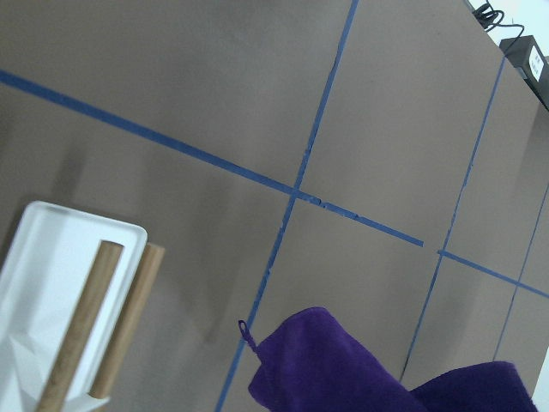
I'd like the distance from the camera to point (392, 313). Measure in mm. Depth: 687 mm.
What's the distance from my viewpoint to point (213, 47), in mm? 388 mm, roughly.
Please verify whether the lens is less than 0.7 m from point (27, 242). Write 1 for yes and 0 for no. 1
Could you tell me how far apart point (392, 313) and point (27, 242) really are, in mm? It's about 563 mm.
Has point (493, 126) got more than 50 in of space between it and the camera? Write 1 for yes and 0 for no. 0
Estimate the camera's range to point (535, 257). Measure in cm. The camera is 96.3 cm from point (535, 257).
